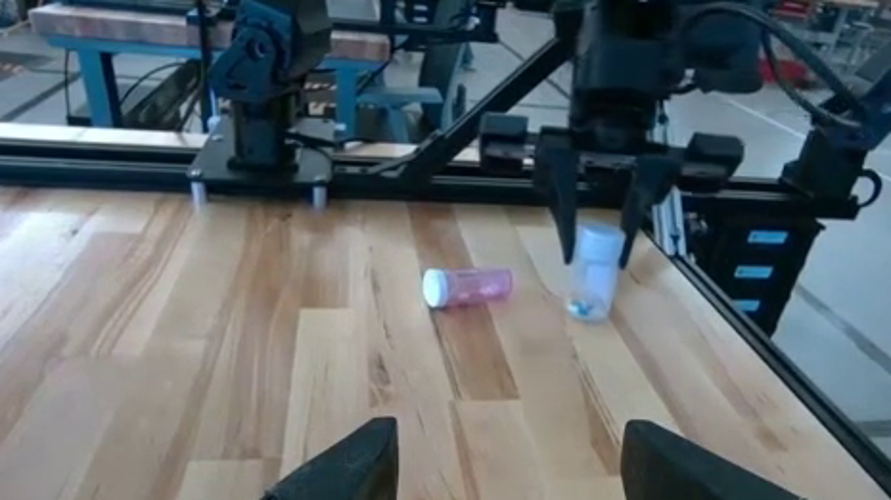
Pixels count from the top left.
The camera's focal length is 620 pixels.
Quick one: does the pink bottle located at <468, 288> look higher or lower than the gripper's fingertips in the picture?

Higher

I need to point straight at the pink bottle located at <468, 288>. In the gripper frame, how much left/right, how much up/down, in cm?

left 1.0 / down 6.0

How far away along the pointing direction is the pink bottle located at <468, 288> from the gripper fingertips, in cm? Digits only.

33.3

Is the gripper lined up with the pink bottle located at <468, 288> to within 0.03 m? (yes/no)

No

